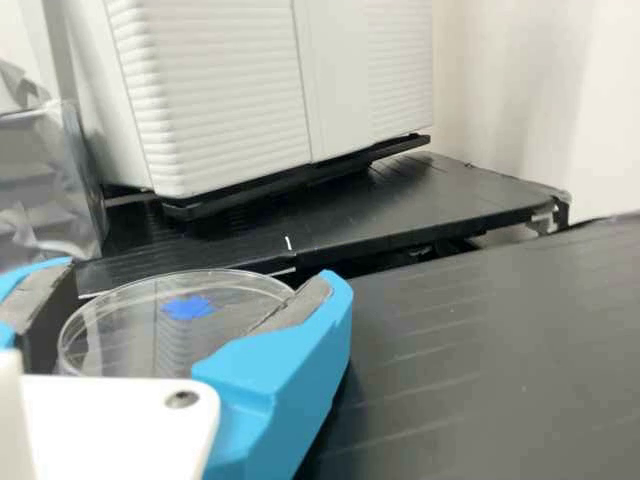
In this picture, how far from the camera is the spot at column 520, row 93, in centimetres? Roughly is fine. The spot at column 520, row 93 sits 41 cm from the camera.
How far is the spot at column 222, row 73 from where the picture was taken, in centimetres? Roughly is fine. The camera is separated from the spot at column 222, row 73 by 32 cm.
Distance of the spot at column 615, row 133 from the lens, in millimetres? The spot at column 615, row 133 appears at a camera distance of 343 mm.
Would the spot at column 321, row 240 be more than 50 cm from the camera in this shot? Nope
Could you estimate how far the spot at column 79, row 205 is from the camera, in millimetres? Seen from the camera, the spot at column 79, row 205 lies at a depth of 325 mm.
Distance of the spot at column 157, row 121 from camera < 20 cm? Nope
